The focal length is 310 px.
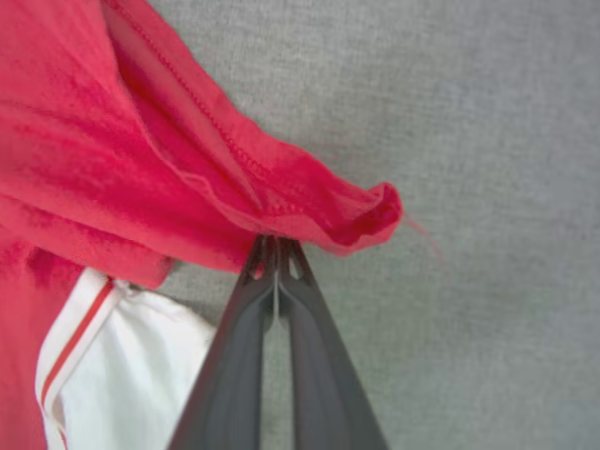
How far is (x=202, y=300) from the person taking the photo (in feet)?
0.44

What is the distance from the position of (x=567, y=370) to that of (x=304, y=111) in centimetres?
19.0

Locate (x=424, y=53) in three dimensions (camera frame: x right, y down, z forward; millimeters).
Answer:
(53, -73, 133)

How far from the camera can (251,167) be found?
0.413 feet

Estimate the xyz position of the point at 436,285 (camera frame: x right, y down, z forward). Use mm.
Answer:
(64, 28, 149)

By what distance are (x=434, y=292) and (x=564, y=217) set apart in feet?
0.24

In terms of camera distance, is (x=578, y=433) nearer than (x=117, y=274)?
No

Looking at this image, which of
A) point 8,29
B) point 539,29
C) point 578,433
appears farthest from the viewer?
point 578,433

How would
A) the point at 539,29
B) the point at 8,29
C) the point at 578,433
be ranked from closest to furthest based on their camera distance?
1. the point at 8,29
2. the point at 539,29
3. the point at 578,433

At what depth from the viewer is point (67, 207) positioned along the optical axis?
0.12m

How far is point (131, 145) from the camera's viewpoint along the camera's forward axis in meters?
0.12

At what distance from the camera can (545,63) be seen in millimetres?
141

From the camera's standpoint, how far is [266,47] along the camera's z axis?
0.410 ft

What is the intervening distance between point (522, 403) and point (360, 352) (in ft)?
0.31

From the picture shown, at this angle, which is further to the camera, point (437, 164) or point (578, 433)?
point (578, 433)

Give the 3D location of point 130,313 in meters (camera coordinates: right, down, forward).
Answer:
(-0.074, 0.039, 0.126)

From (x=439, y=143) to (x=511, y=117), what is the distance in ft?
0.12

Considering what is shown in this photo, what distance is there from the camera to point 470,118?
5.48 inches

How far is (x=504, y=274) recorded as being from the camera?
152mm

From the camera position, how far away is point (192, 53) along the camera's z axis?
122 mm

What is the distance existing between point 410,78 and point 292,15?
0.185 feet

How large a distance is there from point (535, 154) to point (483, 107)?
0.03 m

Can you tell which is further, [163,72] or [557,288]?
[557,288]
